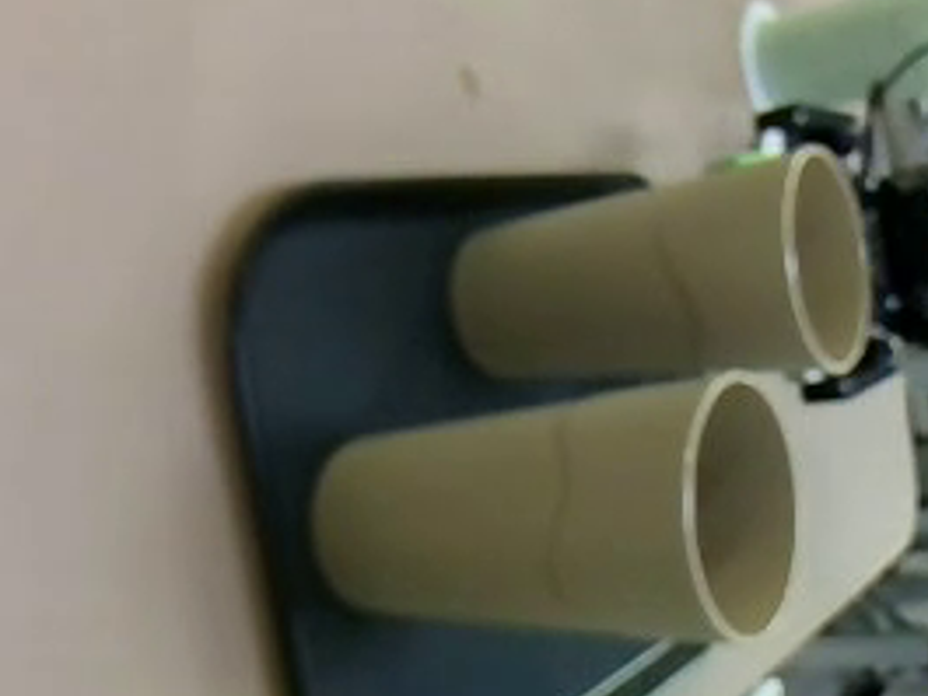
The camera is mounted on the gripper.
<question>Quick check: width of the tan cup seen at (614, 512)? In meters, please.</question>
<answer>around 0.07 m</answer>
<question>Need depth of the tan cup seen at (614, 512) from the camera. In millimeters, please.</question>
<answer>around 373 mm</answer>
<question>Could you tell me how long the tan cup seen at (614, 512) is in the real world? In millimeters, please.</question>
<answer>around 169 mm</answer>
